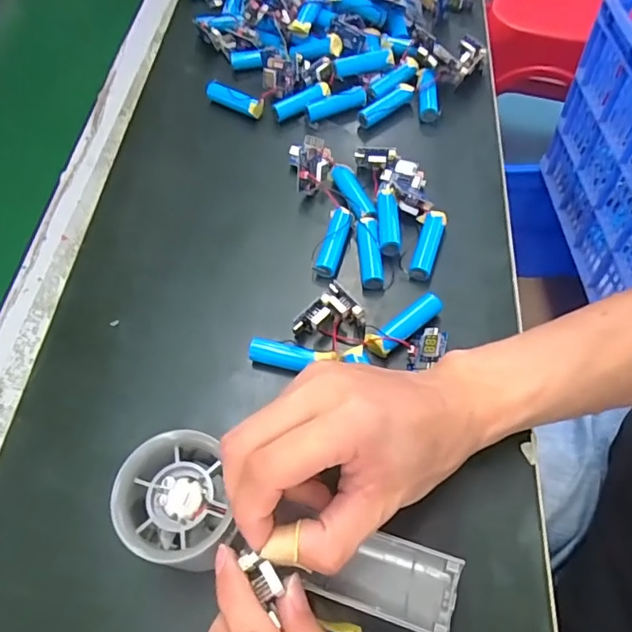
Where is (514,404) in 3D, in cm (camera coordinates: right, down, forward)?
(9.7, 4.3, 26.1)

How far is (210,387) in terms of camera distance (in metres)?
0.326

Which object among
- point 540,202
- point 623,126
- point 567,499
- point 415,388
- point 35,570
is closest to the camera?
point 415,388

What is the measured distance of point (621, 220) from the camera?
704 millimetres

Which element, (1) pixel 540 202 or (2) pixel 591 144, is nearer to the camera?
(2) pixel 591 144

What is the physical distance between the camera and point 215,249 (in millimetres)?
385

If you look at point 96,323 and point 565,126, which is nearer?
point 96,323

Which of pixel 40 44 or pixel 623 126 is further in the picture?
pixel 40 44

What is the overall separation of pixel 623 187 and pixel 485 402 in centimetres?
57.7

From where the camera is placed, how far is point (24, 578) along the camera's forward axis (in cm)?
27.4

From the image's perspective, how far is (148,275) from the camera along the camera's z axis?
14.65 inches

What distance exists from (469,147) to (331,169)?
0.379 ft

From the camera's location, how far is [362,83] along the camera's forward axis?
0.437 metres

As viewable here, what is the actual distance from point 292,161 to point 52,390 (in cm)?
23.2

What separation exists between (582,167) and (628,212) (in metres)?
0.132

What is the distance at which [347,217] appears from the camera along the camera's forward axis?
36.5cm

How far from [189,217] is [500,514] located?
29.1 cm

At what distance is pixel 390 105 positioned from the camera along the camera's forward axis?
0.426 metres

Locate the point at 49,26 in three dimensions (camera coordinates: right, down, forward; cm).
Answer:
(-49.1, -53.4, 98.0)

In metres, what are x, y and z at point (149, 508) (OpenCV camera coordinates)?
(-0.077, 0.088, 0.244)

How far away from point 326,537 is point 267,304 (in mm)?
175

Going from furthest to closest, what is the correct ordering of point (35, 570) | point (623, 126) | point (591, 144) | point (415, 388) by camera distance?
point (591, 144), point (623, 126), point (35, 570), point (415, 388)

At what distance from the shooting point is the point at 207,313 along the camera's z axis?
0.354 meters
